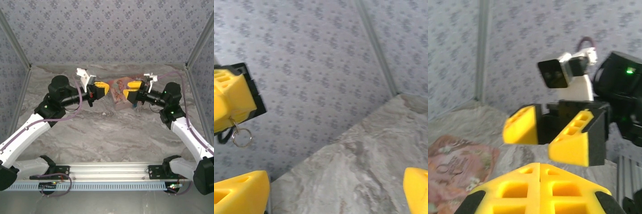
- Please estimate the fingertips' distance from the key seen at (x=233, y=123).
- about 12.4 cm
